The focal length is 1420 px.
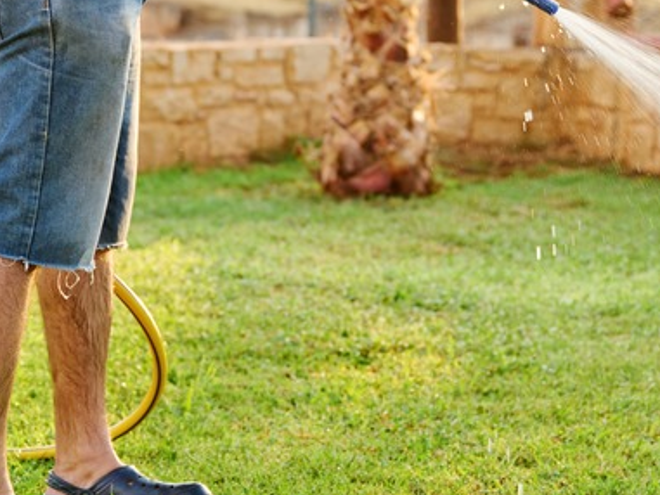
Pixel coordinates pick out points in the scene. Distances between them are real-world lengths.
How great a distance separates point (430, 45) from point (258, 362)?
14.0 feet

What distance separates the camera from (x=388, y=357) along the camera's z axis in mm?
3751

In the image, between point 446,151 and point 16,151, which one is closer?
point 16,151

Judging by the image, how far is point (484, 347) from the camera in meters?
3.80

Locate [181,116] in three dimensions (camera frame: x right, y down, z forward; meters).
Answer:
(-0.74, -0.65, 7.10)

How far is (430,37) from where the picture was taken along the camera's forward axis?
869 cm

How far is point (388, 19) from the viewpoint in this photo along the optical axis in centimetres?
636

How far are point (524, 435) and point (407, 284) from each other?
4.64 feet

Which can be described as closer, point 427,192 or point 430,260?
point 430,260

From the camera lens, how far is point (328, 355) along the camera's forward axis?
3.76 meters

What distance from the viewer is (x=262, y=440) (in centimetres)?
312

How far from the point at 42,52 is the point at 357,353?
169cm

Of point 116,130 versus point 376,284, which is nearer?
point 116,130

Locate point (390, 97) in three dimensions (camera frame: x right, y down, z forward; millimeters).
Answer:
(271, -669, 6346)

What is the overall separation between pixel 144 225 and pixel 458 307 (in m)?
1.77

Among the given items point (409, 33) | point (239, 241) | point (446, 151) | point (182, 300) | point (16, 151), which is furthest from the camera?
point (446, 151)

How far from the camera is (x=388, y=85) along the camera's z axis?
635cm

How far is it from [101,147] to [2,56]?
215 millimetres

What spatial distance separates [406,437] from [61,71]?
4.03 feet

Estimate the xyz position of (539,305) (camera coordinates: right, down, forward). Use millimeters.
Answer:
(626, 174, 4237)

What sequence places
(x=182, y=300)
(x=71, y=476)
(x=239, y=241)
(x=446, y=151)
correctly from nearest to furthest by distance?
(x=71, y=476) → (x=182, y=300) → (x=239, y=241) → (x=446, y=151)

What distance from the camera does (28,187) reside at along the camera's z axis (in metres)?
2.31

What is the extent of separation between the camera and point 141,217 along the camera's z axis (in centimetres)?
580
